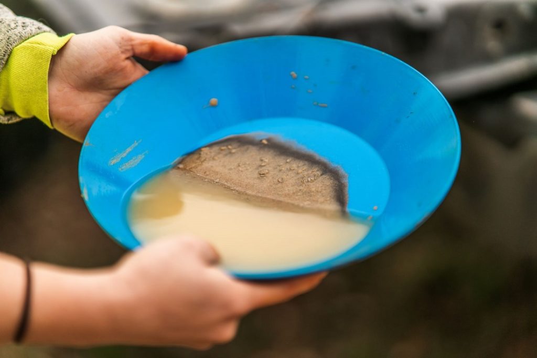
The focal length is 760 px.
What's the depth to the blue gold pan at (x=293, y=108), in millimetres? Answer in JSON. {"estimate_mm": 777}
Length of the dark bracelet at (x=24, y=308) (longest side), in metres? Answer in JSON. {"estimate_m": 0.057}
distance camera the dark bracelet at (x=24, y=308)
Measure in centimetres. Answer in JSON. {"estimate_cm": 52.5}
